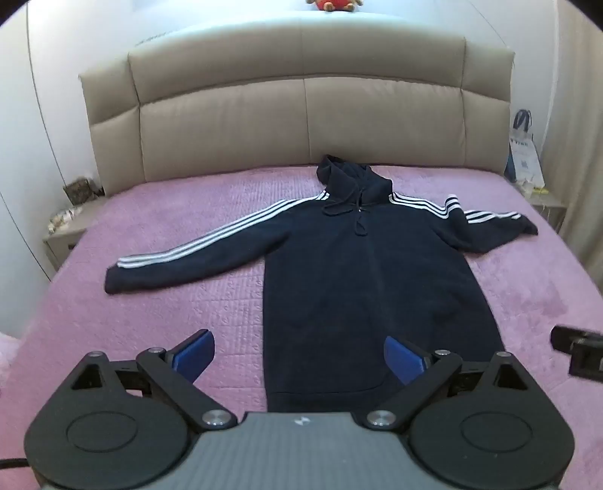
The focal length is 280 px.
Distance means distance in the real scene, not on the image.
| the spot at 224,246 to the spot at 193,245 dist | 4 inches |
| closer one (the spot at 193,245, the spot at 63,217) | the spot at 193,245 |
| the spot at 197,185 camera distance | 39 inches |
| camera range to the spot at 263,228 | 29 inches |
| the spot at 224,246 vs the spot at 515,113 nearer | the spot at 224,246 |
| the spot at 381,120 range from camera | 36 inches |
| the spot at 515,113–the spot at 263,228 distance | 61 inches |
